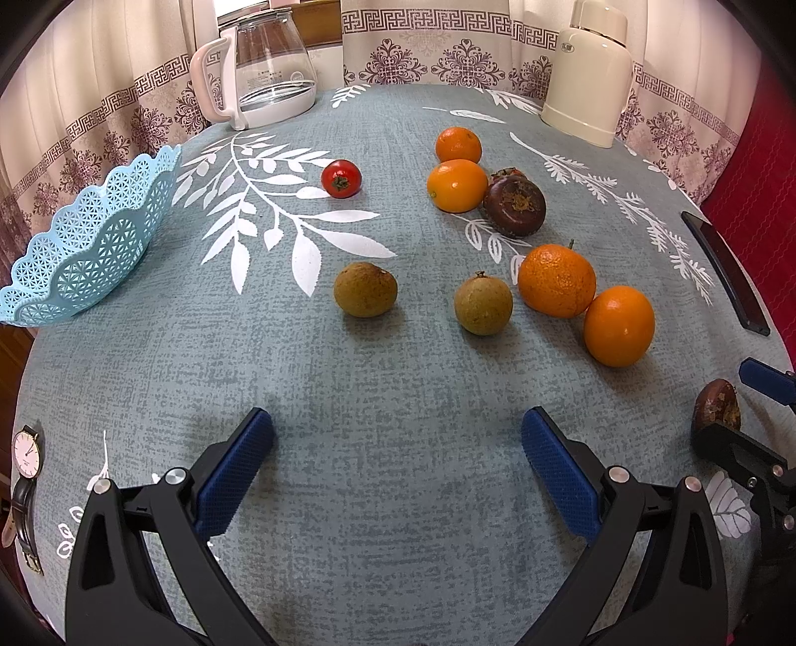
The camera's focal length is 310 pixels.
[request] Would it be incorrect to say the cherry tomato @ [341, 178] sits farther from the lens than the small yellow-brown fruit @ [366, 290]?
[reply] No
[request] With one ping from a sonar on the camera, would it pick up the echo off the small yellow-brown fruit @ [366, 290] after the one off the cherry tomato @ [341, 178]?
[reply] No
[request] If a horizontal line sweeps down the photo from its top edge, which would it touch first, the cherry tomato @ [341, 178] or the small yellow-brown fruit @ [366, 290]?
[reply] The cherry tomato
